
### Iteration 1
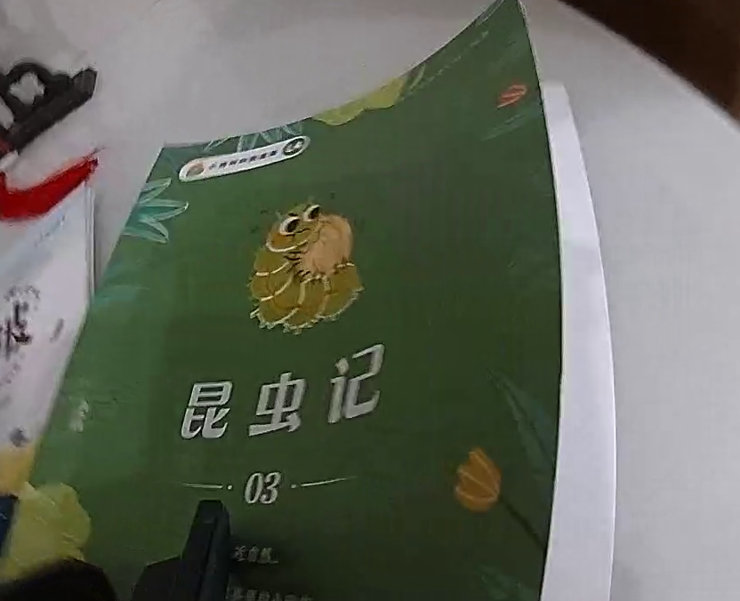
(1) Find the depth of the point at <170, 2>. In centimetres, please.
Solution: 37
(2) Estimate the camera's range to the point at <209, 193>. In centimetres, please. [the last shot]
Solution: 19
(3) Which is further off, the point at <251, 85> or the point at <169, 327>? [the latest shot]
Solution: point at <251, 85>

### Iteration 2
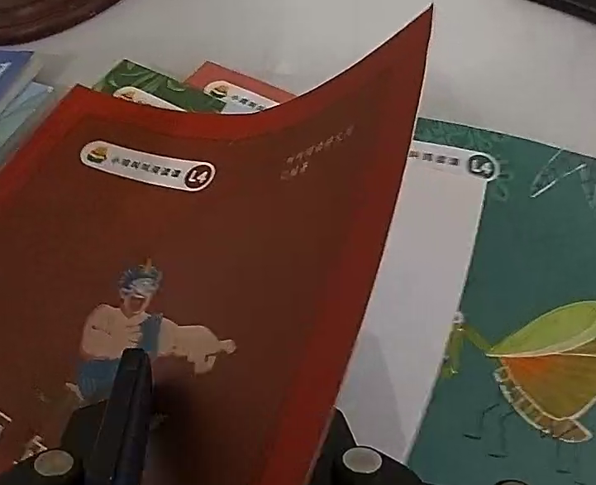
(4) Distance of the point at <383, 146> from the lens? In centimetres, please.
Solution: 11
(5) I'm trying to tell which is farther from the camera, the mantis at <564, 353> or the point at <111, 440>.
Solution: mantis at <564, 353>
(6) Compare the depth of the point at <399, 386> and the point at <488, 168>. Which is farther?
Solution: point at <488, 168>

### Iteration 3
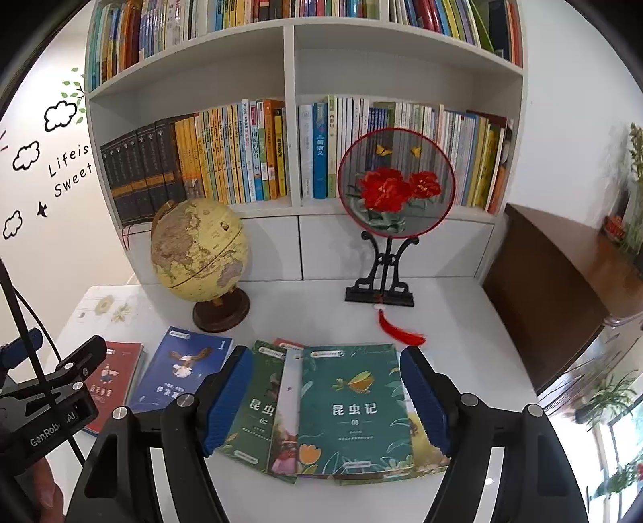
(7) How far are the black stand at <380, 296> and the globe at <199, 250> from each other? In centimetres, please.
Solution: 38
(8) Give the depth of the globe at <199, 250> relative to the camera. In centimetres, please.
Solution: 34
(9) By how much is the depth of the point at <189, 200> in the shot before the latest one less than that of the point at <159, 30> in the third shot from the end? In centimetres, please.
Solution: 22
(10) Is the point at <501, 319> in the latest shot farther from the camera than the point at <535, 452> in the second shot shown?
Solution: Yes
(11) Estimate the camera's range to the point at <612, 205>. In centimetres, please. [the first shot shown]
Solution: 17
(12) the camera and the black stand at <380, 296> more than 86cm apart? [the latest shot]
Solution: No
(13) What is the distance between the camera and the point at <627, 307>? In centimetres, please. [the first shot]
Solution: 15
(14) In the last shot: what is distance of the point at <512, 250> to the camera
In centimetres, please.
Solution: 49
